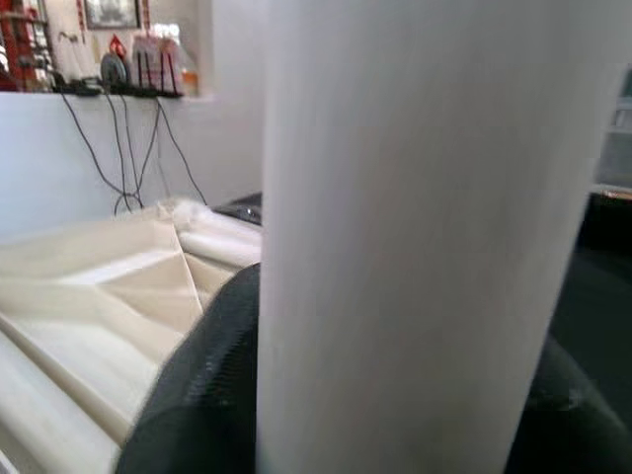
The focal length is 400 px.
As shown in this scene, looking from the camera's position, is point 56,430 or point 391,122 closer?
point 391,122

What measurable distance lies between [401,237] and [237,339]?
0.105ft

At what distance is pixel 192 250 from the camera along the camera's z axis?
456 mm

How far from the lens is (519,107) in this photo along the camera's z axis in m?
0.045

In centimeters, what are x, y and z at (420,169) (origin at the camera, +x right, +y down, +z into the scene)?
(1.2, -0.8, 4.7)

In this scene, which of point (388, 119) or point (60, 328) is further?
point (60, 328)

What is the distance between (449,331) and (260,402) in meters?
0.030

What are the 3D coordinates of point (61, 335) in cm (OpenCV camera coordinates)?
(-20.4, 7.9, 31.2)

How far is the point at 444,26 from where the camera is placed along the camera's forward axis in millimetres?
43

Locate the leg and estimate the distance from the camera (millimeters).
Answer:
(414, 238), 50 millimeters

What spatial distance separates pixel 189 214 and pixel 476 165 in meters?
0.505

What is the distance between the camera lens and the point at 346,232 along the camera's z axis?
5.1 centimetres

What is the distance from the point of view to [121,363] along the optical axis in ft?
0.932

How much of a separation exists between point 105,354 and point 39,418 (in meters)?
0.082

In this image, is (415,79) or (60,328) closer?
(415,79)

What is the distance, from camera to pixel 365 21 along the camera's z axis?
4.3 cm

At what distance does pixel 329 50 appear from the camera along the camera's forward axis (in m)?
0.045

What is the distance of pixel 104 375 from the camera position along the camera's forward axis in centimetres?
26.7
